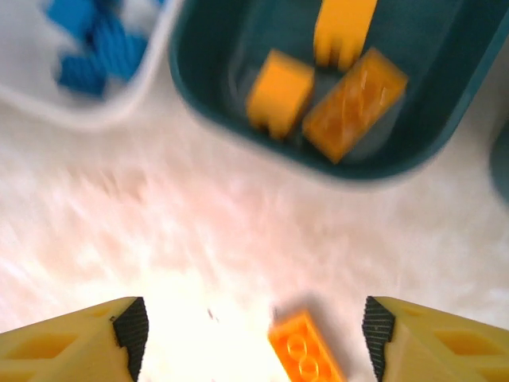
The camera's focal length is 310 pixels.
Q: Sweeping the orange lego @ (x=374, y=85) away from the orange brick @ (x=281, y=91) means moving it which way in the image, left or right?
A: Right.
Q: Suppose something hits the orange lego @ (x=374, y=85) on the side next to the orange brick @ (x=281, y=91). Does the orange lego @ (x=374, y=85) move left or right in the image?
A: Right.
